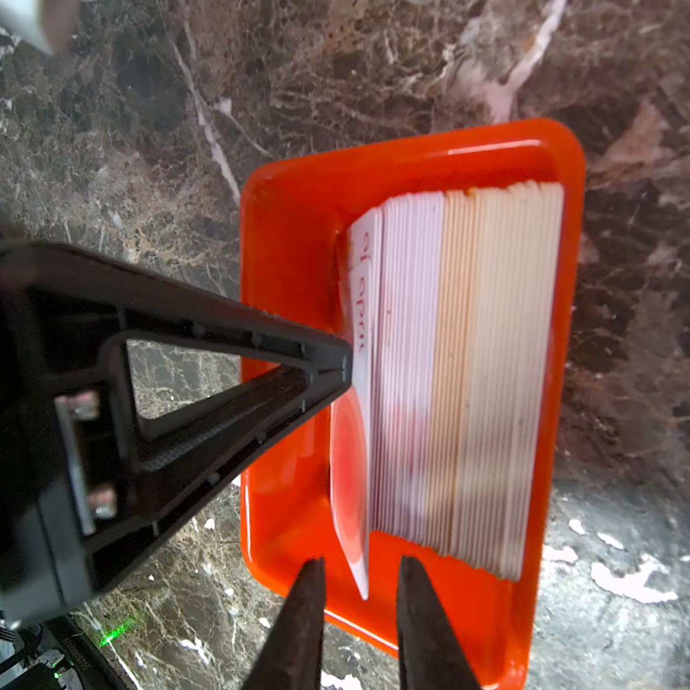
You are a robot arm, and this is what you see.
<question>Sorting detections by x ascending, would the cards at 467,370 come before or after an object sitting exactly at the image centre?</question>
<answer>after</answer>
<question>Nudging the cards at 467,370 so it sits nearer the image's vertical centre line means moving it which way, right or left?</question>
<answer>left</answer>
